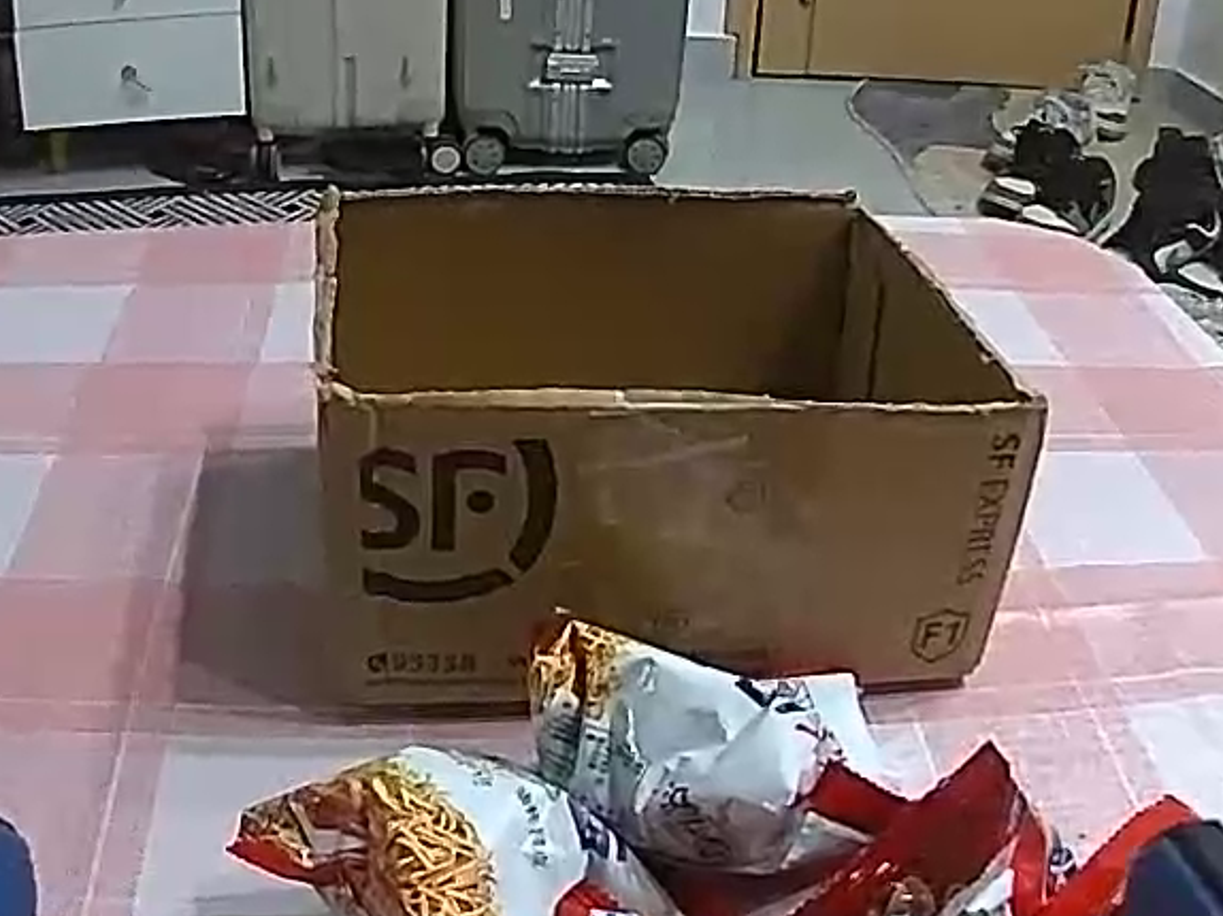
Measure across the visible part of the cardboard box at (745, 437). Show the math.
Physical size ≈ 22.1 cm
Opposite edges: (318, 453), (1042, 427)
Apparent size = √((1042 − 318)² + (453 − 427)²) = 724 px
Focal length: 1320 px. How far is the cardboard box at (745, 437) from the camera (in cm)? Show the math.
Distance = focal length × physical size / apparent size = 1320 × 22.1 / 724 = 40.3 cm
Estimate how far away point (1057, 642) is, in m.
0.472
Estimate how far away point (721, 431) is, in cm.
38.2
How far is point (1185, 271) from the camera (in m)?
2.186
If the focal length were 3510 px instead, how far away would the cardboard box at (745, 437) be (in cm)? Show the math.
Distance = focal length × physical size / apparent size = 3510 × 22.1 / 724 = 107.1 cm
